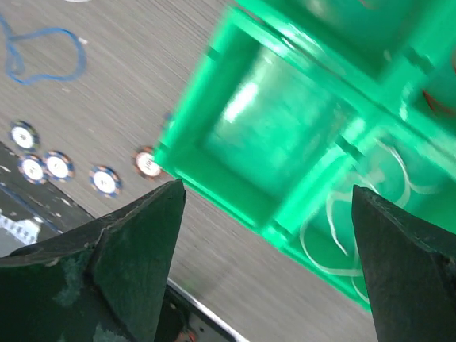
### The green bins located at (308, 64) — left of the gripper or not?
No.

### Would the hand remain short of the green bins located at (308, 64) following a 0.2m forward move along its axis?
No.

